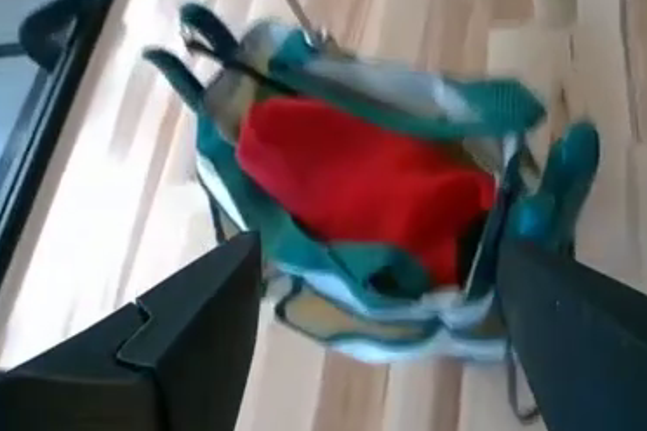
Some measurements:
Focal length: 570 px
[INFO] end effector move to the bag at (392, 327) (L/R, U/D, F/B): Right 16 mm / down 85 mm / forward 100 mm.
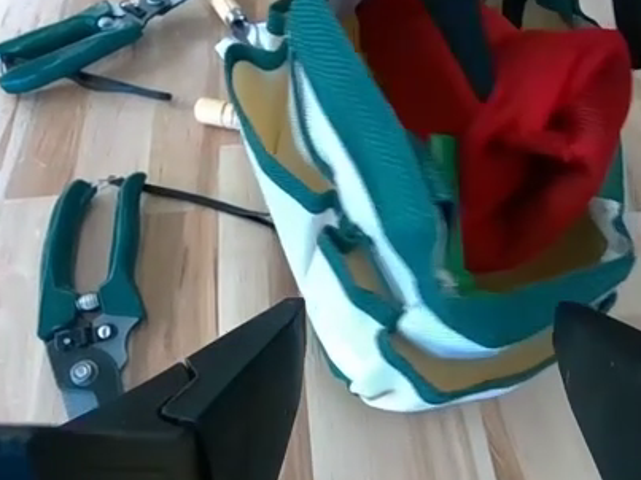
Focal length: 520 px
[INFO] end effector move to the wooden handle at (215, 115) (L/R, U/D, F/B): Left 123 mm / up 17 mm / forward 254 mm.
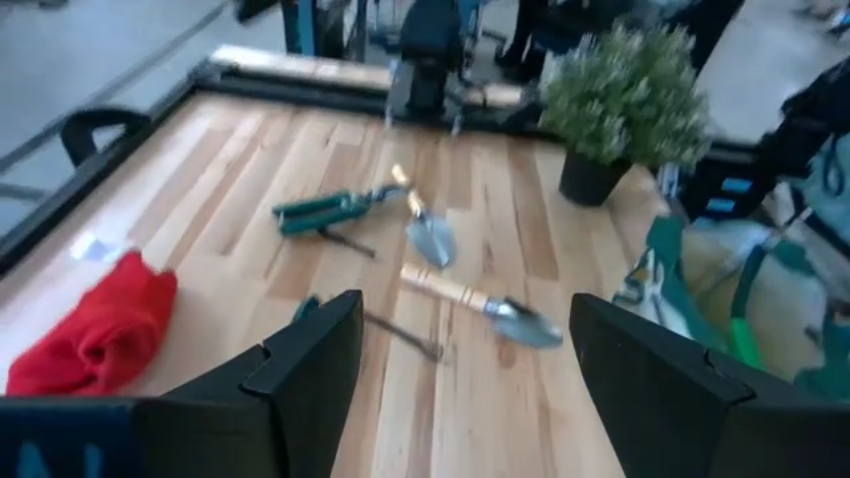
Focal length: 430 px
[INFO] end effector move to the red glove at (93, 353) (L/R, U/D, F/B): Left 239 mm / down 115 mm / forward 150 mm.
